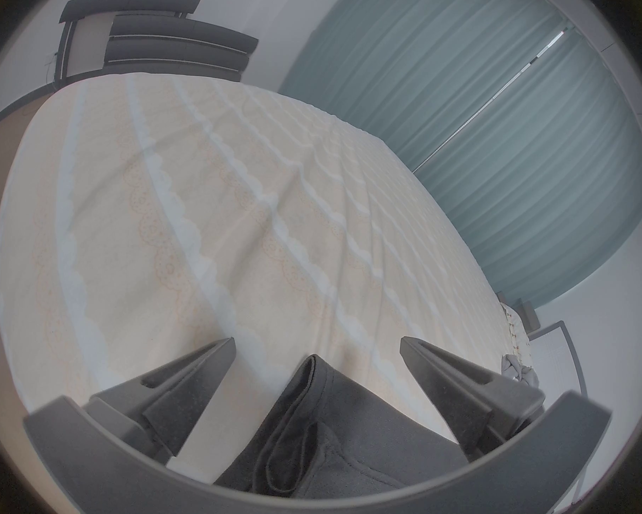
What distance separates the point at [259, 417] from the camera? 7.9 centimetres
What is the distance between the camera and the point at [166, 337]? 7.1 centimetres
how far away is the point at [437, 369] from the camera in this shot 6.2 centimetres
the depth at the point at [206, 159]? 14.2 centimetres
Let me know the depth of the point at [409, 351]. 8.6 centimetres
